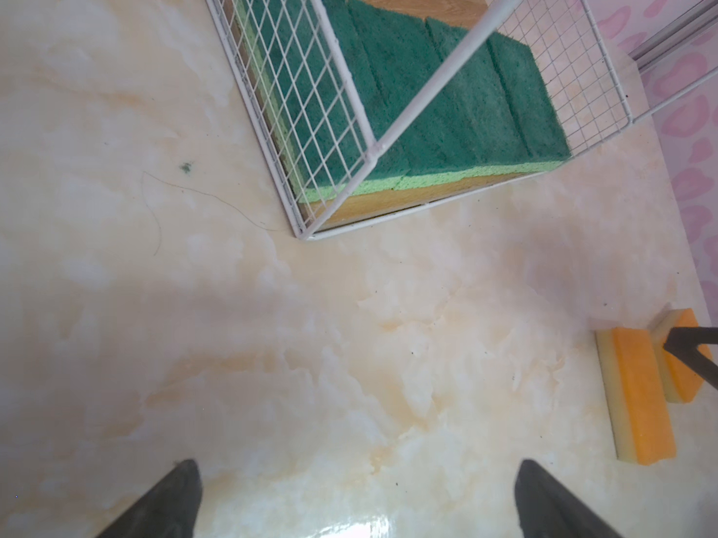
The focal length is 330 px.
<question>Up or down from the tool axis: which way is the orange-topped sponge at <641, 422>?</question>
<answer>Down.</answer>
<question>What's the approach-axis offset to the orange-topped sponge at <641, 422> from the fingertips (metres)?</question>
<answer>0.16 metres.</answer>
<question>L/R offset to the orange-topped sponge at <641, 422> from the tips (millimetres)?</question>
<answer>Right: 271 millimetres.</answer>
